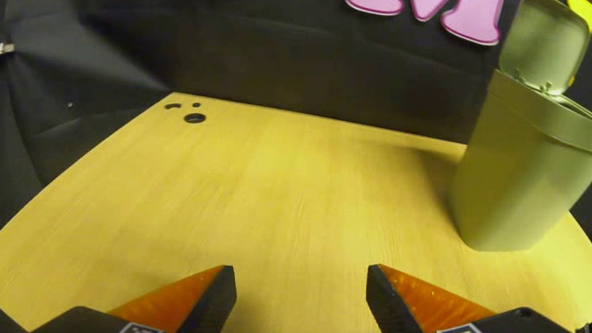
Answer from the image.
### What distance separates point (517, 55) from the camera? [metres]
0.319 metres

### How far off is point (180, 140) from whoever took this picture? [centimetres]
54.5 centimetres

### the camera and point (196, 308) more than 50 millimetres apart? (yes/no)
yes

